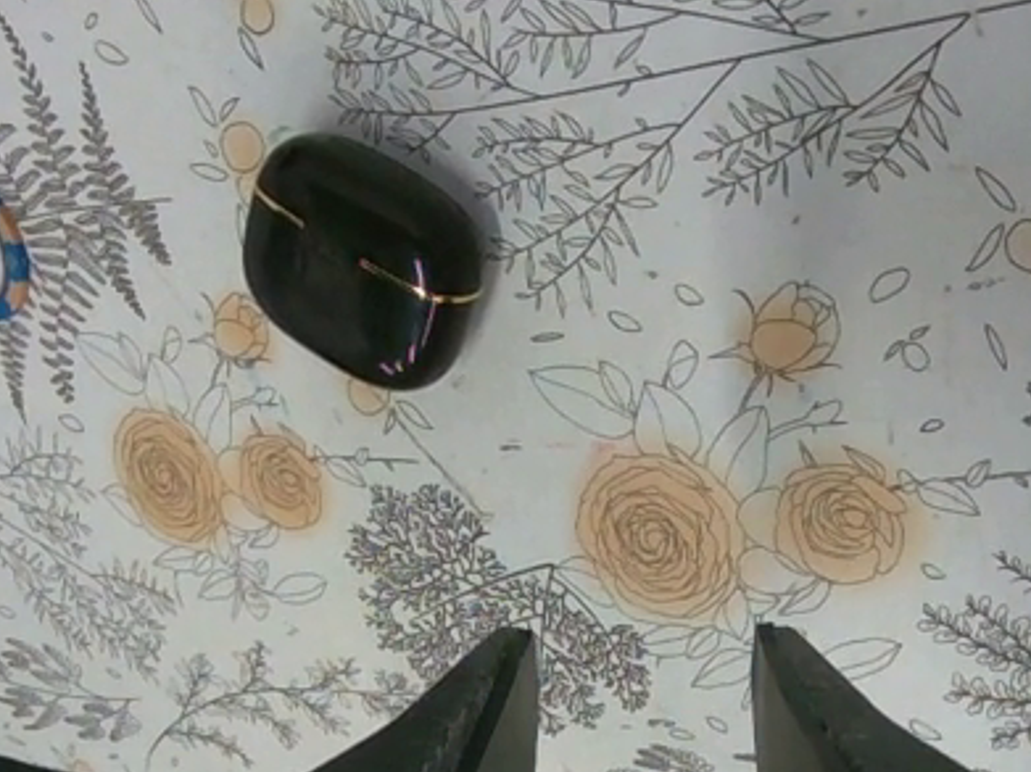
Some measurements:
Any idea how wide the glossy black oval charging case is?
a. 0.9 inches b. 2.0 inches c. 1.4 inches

b. 2.0 inches

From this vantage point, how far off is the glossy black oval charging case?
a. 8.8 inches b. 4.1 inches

a. 8.8 inches

